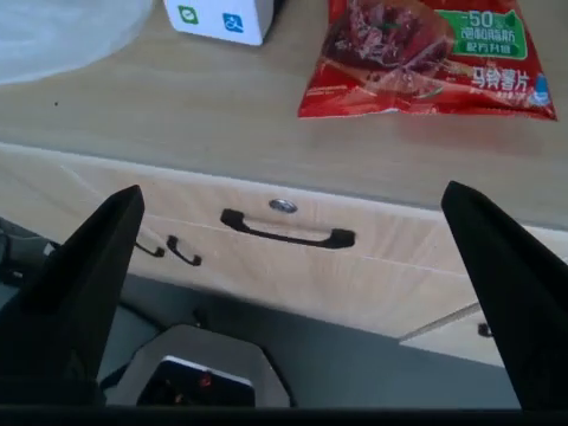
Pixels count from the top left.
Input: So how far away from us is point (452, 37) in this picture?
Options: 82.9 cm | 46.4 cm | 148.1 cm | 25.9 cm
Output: 25.9 cm
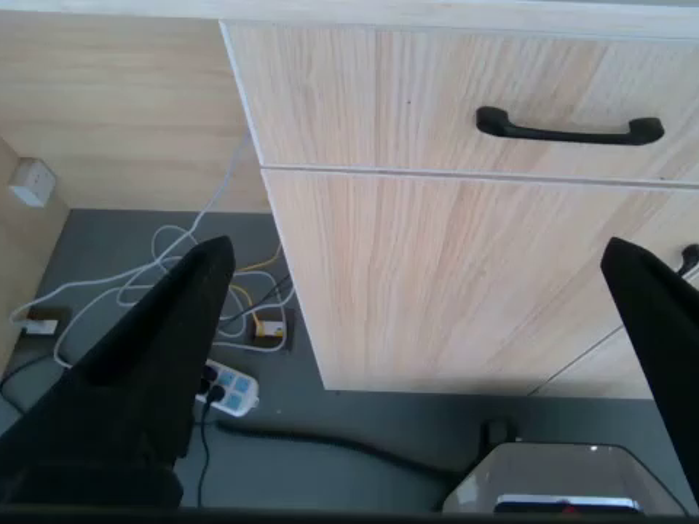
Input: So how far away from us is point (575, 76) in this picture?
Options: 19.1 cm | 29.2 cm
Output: 29.2 cm
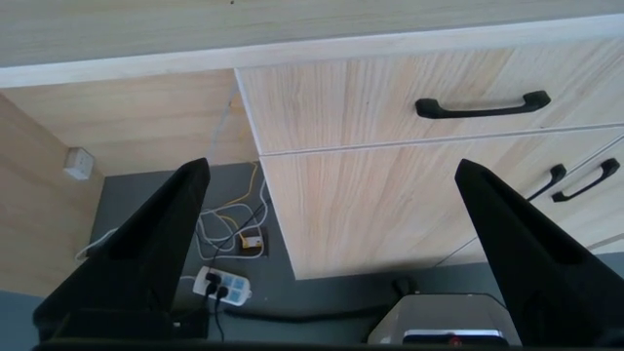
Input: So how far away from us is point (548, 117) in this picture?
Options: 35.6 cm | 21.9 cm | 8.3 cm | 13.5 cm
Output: 35.6 cm
